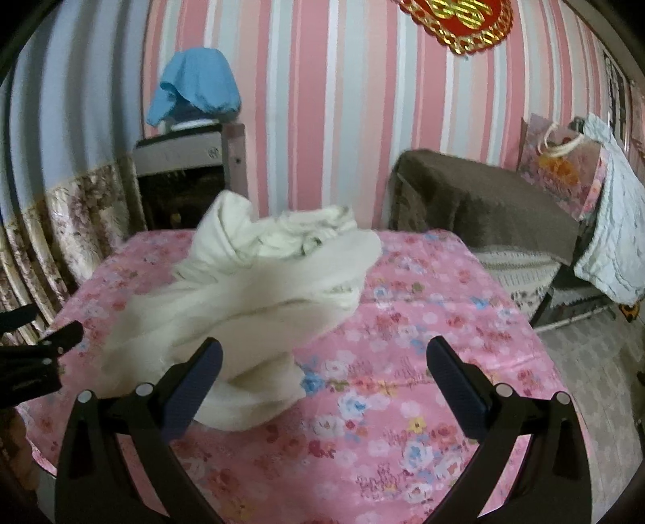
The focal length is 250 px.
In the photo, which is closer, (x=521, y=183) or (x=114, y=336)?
(x=114, y=336)

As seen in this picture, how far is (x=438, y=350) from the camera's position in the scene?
0.093 meters

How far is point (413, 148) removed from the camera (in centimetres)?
94.8

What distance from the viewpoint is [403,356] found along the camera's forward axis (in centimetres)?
31.8

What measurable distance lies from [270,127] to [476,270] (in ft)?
2.955

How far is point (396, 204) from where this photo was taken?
1.051 meters

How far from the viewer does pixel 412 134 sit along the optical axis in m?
0.913

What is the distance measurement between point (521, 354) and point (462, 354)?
124 millimetres

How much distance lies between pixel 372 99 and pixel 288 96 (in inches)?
13.31

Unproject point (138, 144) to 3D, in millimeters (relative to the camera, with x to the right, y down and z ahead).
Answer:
(-617, -406, 590)

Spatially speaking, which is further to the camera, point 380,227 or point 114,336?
point 380,227

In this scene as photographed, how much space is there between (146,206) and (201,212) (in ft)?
0.721

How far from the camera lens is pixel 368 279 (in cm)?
47.2

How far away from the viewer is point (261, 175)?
1.005 metres

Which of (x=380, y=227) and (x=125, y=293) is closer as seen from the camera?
(x=125, y=293)

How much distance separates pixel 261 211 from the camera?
109.7cm

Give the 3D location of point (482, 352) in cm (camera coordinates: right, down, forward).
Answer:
(24.5, 13.4, 30.8)
